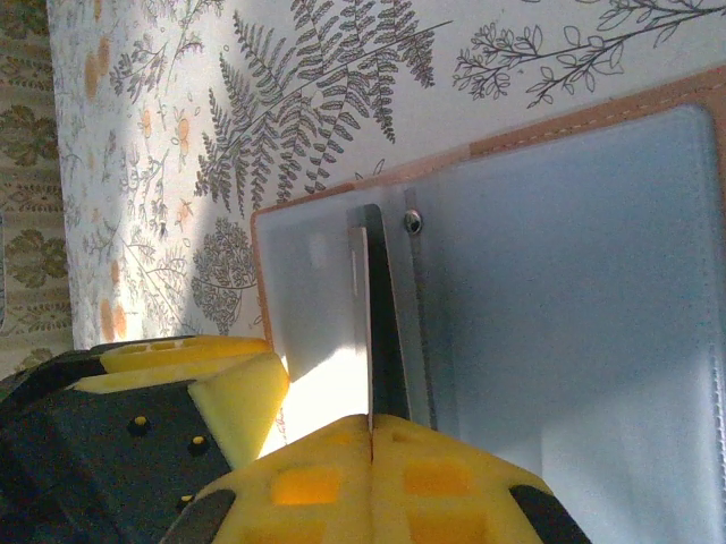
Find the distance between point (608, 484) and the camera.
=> ~9.5cm.
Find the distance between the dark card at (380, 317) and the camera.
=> ~12.2cm.
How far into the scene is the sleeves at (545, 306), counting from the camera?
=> ~10.1cm.
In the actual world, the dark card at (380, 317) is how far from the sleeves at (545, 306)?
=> ~4.3cm.
